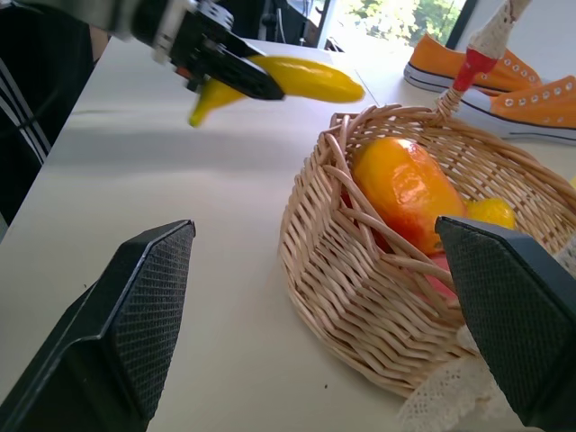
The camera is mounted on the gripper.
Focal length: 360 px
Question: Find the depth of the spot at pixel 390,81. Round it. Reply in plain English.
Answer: Somewhere near 0.65m.

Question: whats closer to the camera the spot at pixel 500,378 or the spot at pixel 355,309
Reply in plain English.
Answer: The spot at pixel 500,378 is nearer the lens.

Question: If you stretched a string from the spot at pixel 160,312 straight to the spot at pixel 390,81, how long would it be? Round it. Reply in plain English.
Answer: About 0.67m, straight-line.

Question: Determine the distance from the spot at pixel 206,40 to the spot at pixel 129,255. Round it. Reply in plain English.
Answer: About 0.24m, straight-line.

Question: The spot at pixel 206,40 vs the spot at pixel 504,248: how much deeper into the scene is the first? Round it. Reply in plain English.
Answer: 0.19m farther.

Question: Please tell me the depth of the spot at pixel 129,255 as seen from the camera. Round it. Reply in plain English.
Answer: Roughly 0.07m from the viewpoint.

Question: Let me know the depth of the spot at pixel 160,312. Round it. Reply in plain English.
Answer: Looks like 0.07m.

